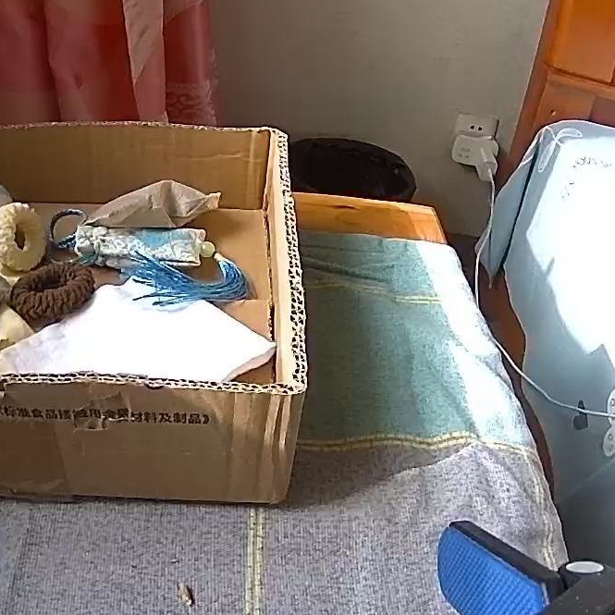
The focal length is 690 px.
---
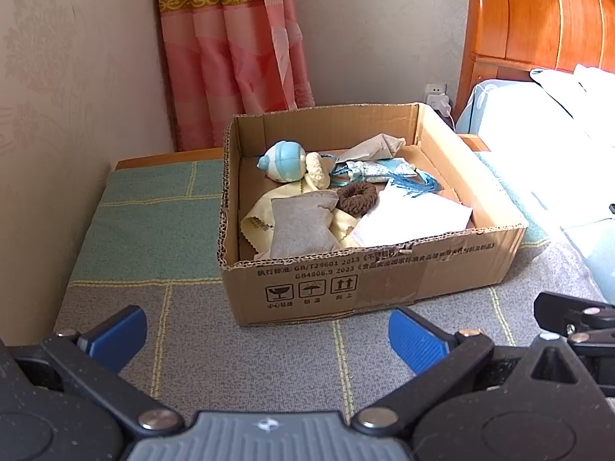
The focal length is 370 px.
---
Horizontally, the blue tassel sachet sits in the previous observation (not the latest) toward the left.
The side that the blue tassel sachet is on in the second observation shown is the right.
